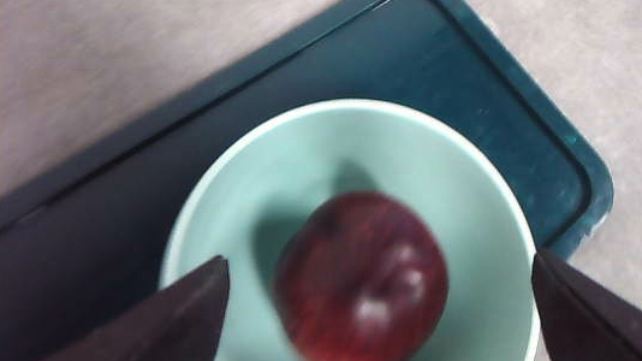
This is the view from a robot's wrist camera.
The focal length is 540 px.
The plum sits 5.4 centimeters from the gripper's fingertips.
